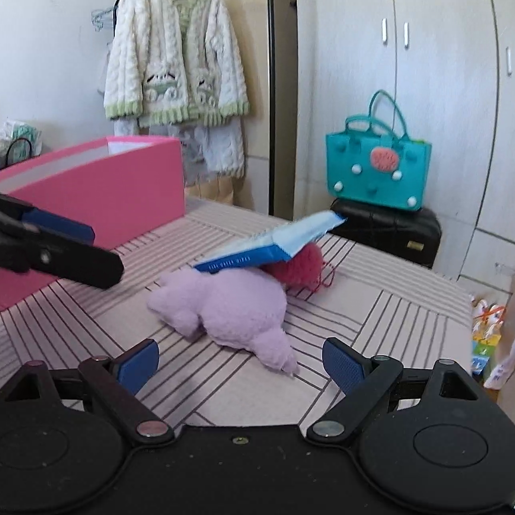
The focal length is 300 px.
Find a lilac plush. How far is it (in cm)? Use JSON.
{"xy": [239, 306], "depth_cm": 19.7}
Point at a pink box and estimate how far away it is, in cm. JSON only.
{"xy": [122, 185], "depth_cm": 30.7}
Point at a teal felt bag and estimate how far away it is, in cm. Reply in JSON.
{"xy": [373, 167], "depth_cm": 73.3}
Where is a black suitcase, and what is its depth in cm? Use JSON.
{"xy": [410, 236], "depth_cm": 71.9}
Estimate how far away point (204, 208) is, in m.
0.42
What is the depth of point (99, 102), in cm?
123.9
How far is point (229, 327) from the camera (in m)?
0.19
